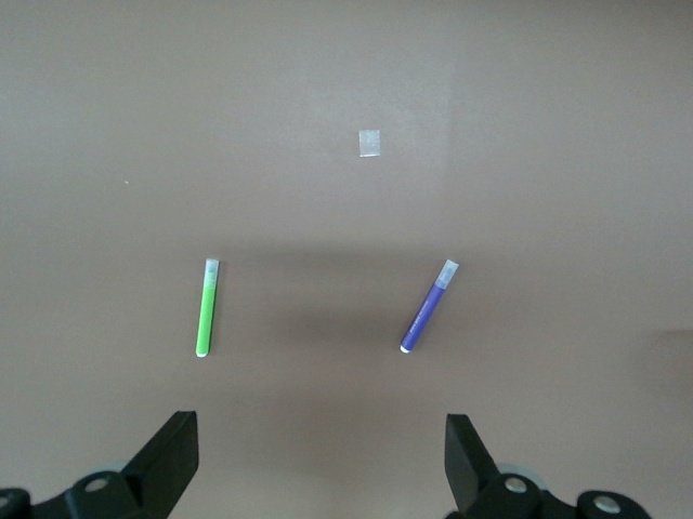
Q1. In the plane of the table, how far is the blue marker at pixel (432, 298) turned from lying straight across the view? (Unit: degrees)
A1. ~64°

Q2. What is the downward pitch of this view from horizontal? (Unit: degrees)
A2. ~77°

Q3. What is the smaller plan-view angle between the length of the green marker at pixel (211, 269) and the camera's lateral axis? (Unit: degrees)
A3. ~79°

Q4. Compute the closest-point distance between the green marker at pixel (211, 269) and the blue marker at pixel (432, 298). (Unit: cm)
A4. ~25.3 cm

